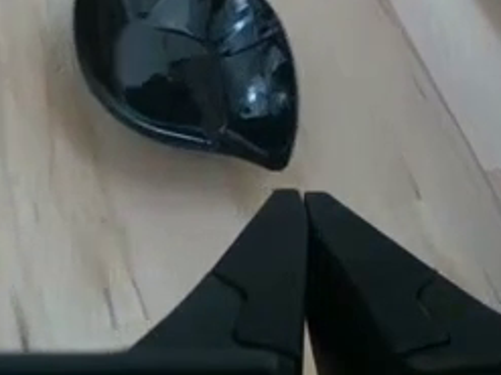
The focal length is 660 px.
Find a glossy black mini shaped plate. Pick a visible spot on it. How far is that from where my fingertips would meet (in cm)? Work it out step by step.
Where the fingertips would meet: at (303, 218), depth ≈ 10.9 cm
Glossy black mini shaped plate: at (183, 41), depth ≈ 24.4 cm
Forward = object depth - fingertip depth = 24.4 - 10.9 = 13.5 cm
Right of the fingertips ≈ -3.1 cm
Down from the fingertips ≈ -4.2 cm
Total distance = sqrt(forward^2 + right^2 + down^2) = sqrt(13.5^2 + (-3.1)^2 + (-4.2)^2) = 14.5 cm
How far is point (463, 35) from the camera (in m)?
0.357
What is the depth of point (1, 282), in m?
0.194
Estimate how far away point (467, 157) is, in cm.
30.6
